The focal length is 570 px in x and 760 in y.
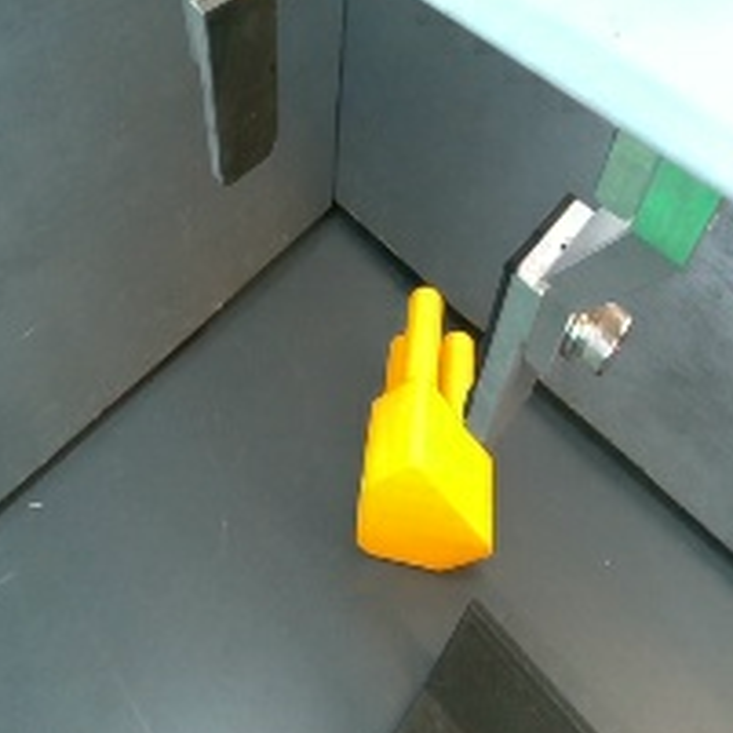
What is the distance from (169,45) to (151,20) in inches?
0.56

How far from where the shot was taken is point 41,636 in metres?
0.27

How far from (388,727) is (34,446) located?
217 mm

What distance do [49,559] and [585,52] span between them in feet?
1.01

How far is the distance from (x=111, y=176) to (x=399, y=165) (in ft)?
0.60

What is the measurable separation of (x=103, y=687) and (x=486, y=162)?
12.05 inches

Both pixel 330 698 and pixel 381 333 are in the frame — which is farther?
pixel 381 333

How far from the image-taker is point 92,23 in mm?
310

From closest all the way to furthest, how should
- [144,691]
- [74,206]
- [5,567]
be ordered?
[144,691], [5,567], [74,206]

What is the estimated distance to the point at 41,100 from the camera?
0.30m

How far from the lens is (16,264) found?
292 mm

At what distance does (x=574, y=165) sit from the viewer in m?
0.34

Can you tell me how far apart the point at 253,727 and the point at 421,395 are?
13.9 centimetres

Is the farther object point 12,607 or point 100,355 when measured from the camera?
point 100,355

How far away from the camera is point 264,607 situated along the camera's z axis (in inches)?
11.15

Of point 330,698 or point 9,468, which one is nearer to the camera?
point 330,698

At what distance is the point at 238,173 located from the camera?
6.57 inches

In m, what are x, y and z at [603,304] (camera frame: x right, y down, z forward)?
(0.042, -0.008, 0.105)

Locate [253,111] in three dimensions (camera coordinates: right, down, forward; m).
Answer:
(-0.032, -0.055, 0.162)

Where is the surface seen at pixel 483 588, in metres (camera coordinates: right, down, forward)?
(0.059, 0.085, 0.296)

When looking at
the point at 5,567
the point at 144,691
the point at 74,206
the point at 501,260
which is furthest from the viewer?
the point at 501,260

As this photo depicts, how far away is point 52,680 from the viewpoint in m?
0.26

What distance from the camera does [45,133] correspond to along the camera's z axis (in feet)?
0.98
